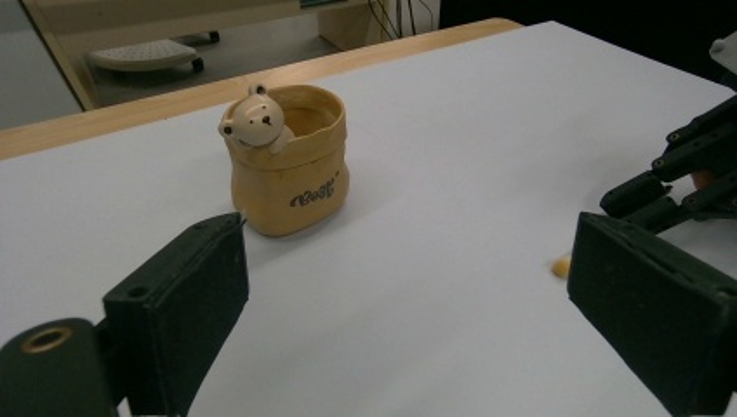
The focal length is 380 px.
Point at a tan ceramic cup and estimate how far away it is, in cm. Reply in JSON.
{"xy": [291, 164], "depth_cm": 22.6}
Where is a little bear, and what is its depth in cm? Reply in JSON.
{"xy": [252, 122], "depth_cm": 19.7}
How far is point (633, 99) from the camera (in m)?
0.430
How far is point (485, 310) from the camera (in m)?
0.227
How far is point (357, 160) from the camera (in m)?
0.330
